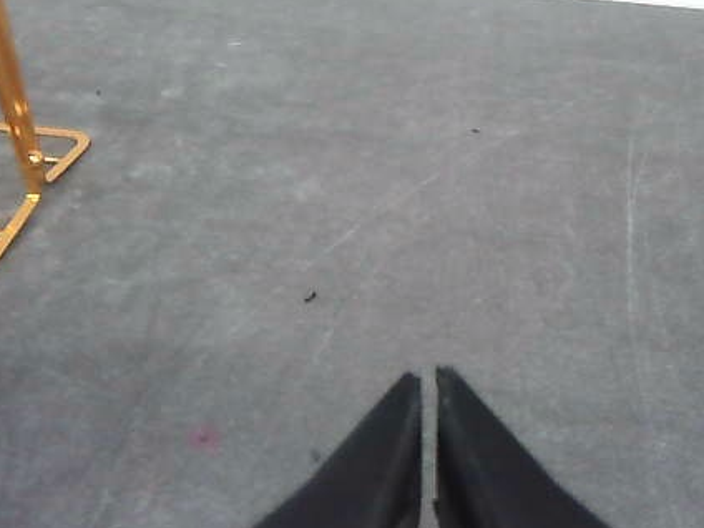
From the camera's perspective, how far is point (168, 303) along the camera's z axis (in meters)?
0.312

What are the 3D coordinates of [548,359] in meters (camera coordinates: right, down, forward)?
(0.077, 0.037, 0.290)

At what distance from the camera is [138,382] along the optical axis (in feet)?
0.912

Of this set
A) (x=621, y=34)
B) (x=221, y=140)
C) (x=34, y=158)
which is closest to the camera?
(x=34, y=158)

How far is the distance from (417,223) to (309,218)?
0.052 m

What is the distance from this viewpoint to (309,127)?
0.437 meters

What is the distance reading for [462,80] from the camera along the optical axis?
1.639 ft

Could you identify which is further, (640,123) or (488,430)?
(640,123)

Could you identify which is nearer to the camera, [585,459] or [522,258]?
[585,459]

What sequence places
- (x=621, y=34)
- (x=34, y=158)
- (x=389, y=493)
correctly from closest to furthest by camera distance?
(x=389, y=493) < (x=34, y=158) < (x=621, y=34)

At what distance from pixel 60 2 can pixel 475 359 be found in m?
0.456

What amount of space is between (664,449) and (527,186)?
0.566ft

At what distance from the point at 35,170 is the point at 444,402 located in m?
0.299

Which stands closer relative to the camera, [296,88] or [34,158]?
[34,158]

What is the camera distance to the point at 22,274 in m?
0.324

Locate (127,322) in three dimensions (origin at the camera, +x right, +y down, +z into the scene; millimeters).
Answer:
(-86, 22, 302)

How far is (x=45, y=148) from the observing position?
40.6 cm

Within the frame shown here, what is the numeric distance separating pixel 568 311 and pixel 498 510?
0.803 feet

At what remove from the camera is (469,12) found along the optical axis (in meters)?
0.612

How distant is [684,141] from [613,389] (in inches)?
8.95

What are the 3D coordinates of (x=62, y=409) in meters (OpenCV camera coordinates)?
(-0.097, 0.048, 0.269)

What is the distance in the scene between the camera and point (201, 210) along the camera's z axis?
0.365 metres

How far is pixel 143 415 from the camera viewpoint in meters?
0.266
